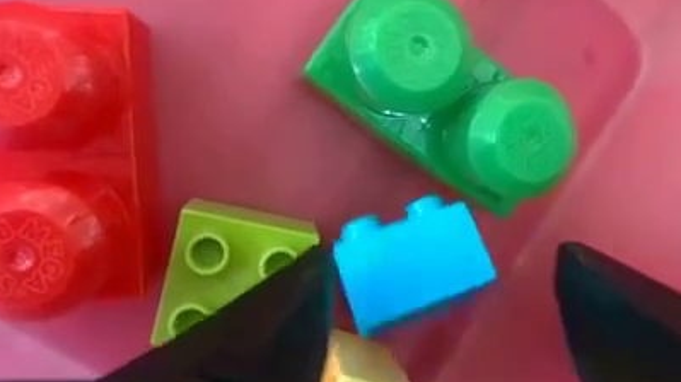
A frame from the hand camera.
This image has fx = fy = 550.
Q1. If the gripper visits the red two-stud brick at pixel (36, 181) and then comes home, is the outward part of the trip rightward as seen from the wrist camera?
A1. no

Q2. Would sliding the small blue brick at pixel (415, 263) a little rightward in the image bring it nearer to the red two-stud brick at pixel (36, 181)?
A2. no

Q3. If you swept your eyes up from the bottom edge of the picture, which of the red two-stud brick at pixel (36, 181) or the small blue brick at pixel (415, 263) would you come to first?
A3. the small blue brick

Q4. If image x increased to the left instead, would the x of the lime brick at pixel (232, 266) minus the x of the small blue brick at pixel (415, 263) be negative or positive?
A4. positive

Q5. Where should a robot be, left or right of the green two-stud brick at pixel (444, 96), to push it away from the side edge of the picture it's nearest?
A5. right

